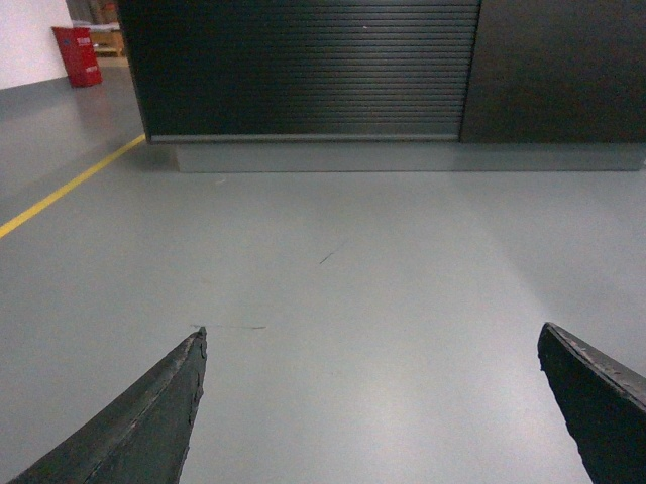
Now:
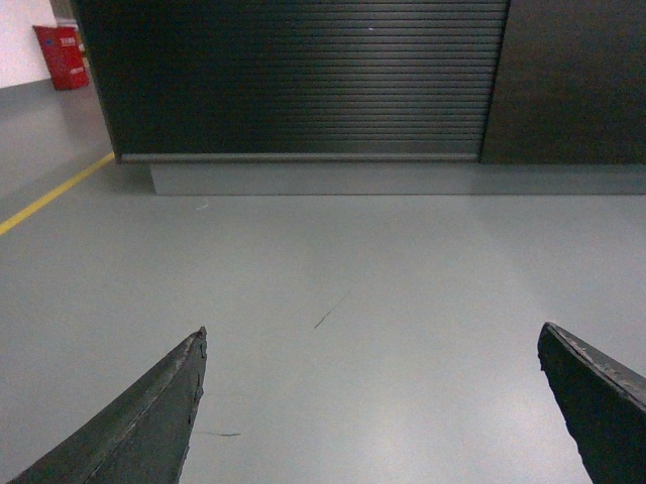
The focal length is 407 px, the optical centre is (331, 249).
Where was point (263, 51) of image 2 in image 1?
[274, 46]
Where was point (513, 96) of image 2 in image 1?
[486, 84]
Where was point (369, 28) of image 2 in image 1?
[363, 27]
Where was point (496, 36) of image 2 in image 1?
[470, 33]
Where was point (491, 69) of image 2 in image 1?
[467, 61]
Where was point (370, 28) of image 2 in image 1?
[364, 27]
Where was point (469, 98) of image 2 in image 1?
[449, 86]
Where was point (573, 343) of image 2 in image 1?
on the gripper
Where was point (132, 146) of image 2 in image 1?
[161, 129]
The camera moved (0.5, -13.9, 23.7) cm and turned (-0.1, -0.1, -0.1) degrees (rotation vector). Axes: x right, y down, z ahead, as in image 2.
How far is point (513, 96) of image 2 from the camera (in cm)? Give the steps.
Same point in image 1: (486, 84)
Lens distortion: small
With the camera's turn undone = (486, 84) rotated by (0.1, 0.1, 0.1) degrees = (487, 83)
Disparity in x = 487 - 513 = -26 px
Pixels from centre = 487 - 331 = 156 px
Depth = (focal length * move right - pixels from centre * move ahead) / disparity = (407 * 0.5 - 156 * 23.7) / (-26) = (203.5 - 3697.2) / (-26) = -3493.7 / (-26) = 134.4 cm
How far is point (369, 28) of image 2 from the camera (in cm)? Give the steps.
Same point in image 1: (363, 27)
Lens distortion: small
With the camera's turn undone = (363, 27) rotated by (0.1, 0.1, 0.1) degrees = (364, 26)
Disparity in x = 364 - 369 = -5 px, too small to triangulate
Estimated depth ≈ 127.4 cm
